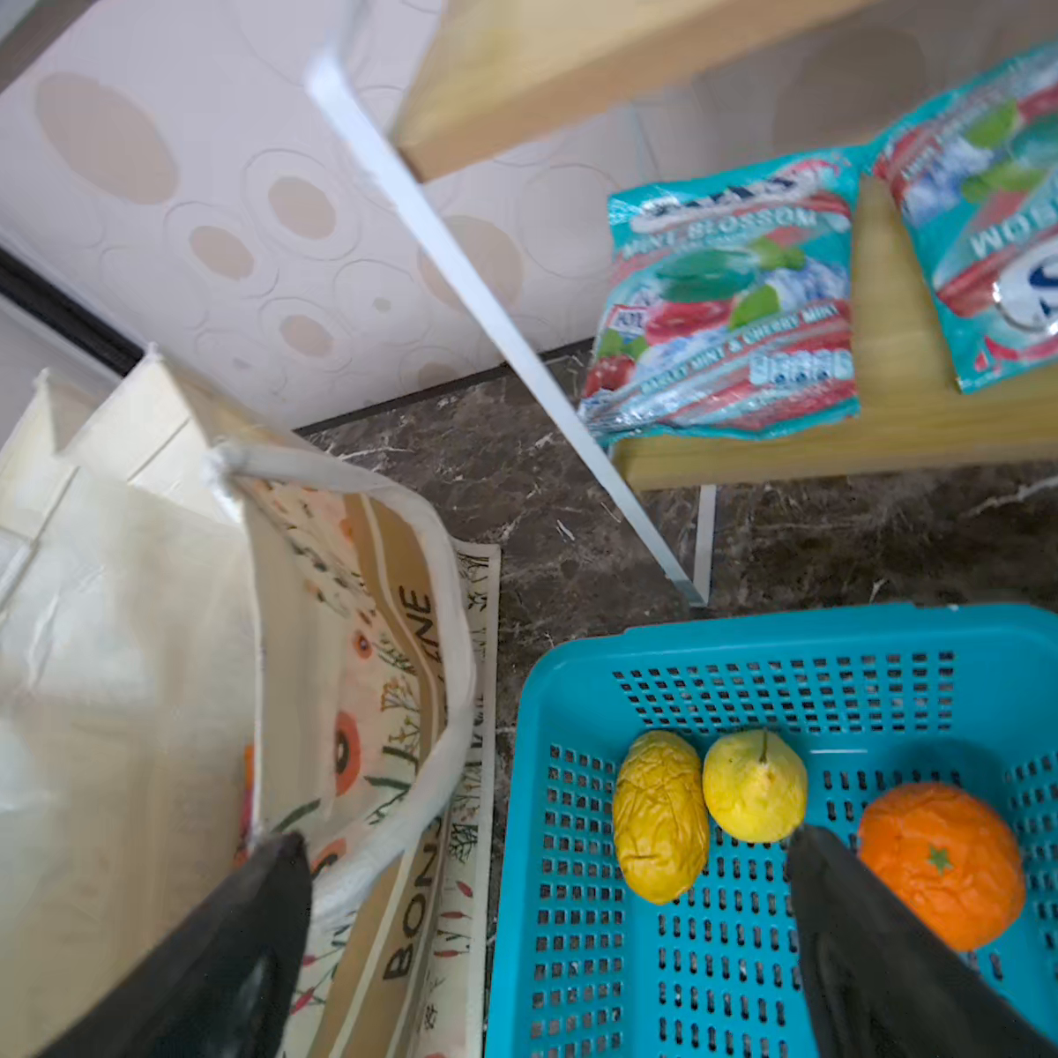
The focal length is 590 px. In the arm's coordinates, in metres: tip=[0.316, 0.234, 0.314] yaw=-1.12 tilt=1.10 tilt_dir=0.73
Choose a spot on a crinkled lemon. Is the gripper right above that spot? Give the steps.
Crinkled lemon: at (659, 816)
Spot straight below the gripper: (808, 901)
Error right in the image ≈ -0.062 m
Error up in the image ≈ 0.039 m
Image right, in the arm's axes = (cos(yaw), sin(yaw)) = (cos(-1.12), sin(-1.12)) = (0.436, -0.900)
Image up, in the arm's axes = (-sin(yaw), cos(yaw)) = (0.900, 0.436)
Move = error right * image right + error up * image up = -0.062 * (0.436, -0.900) + 0.039 * (0.900, 0.436) = (0.008, 0.073) m
Target = tip + move = (0.316, 0.234) + (0.008, 0.073) = (0.324, 0.307) m
Length of the move = sqrt(0.008^2 + 0.073^2) = 0.073 m
Lined up (within 0.02 m)? 0.073 >= 0.02, so no
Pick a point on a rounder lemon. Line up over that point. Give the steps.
Rounder lemon: at (756, 786)
Spot straight below the gripper: (808, 901)
Error right in the image ≈ -0.006 m
Error up in the image ≈ 0.046 m
Image right, in the arm's axes = (cos(yaw), sin(yaw)) = (cos(-1.12), sin(-1.12)) = (0.436, -0.900)
Image up, in the arm's axes = (-sin(yaw), cos(yaw)) = (0.900, 0.436)
Move = error right * image right + error up * image up = -0.006 * (0.436, -0.900) + 0.046 * (0.900, 0.436) = (0.039, 0.025) m
Target = tip + move = (0.316, 0.234) + (0.039, 0.025) = (0.355, 0.259) m
Length of the move = sqrt(0.039^2 + 0.025^2) = 0.046 m
Lined up before the move (within 0.02 m)? 0.046 >= 0.02, so no
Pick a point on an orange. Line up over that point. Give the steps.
Orange: at (941, 860)
Spot straight below the gripper: (808, 901)
Error right in the image ≈ 0.065 m
Error up in the image ≈ 0.013 m
Image right, in the arm's axes = (cos(yaw), sin(yaw)) = (cos(-1.12), sin(-1.12)) = (0.436, -0.900)
Image up, in the arm's axes = (-sin(yaw), cos(yaw)) = (0.900, 0.436)
Move = error right * image right + error up * image up = 0.065 * (0.436, -0.900) + 0.013 * (0.900, 0.436) = (0.040, -0.053) m
Target = tip + move = (0.316, 0.234) + (0.040, -0.053) = (0.356, 0.181) m
Length of the move = sqrt(0.040^2 + (-0.053)^2) = 0.066 m
Lined up before the move (within 0.02 m)? 0.066 >= 0.02, so no
